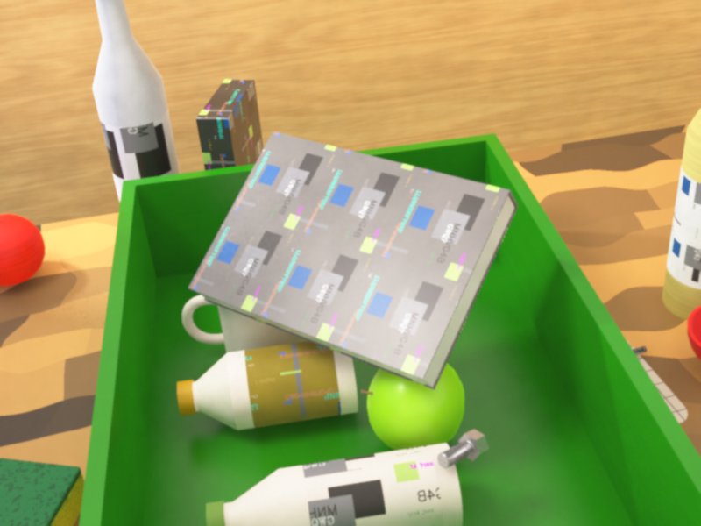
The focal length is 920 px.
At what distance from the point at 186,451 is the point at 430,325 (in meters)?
0.248

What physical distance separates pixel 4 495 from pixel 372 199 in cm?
37.9

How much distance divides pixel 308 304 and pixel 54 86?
652 millimetres

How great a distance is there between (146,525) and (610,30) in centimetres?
98.6

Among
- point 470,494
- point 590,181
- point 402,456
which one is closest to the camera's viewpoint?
point 402,456

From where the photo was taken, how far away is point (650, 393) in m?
0.650

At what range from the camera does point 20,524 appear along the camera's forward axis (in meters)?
0.701

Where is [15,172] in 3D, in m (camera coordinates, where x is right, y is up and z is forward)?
(-0.468, 0.127, 1.290)

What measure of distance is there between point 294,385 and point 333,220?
14.4 cm

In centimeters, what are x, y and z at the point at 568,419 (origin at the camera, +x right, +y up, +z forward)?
(18.8, -13.5, 79.8)

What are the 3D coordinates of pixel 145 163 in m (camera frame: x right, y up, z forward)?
(-0.229, 0.111, 1.033)

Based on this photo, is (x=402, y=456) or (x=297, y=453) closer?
(x=402, y=456)

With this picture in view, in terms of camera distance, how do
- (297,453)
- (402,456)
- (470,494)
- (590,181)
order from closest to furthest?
(402,456)
(470,494)
(297,453)
(590,181)

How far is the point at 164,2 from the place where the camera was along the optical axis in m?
1.203

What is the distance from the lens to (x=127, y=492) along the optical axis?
68.8 cm

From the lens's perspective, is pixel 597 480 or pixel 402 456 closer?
pixel 402 456

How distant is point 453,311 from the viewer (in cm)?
71.0

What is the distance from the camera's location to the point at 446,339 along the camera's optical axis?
717mm

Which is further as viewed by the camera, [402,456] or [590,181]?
[590,181]

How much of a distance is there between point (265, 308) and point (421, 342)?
0.478ft

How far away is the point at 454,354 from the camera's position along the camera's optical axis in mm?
880

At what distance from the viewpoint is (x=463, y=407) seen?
75.0 cm

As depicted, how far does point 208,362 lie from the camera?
89.5 centimetres
